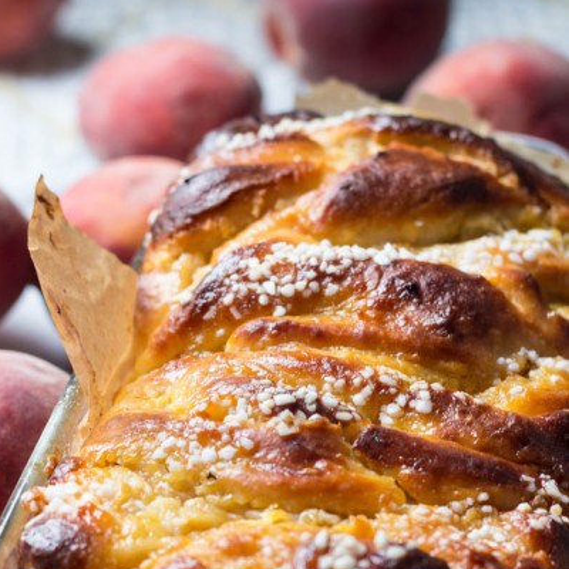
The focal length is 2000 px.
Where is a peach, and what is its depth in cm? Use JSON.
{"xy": [162, 97], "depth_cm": 77.6}
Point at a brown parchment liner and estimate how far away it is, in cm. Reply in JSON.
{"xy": [86, 300], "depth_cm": 53.2}
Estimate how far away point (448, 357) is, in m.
0.512
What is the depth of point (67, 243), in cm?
53.7
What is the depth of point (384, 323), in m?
0.517
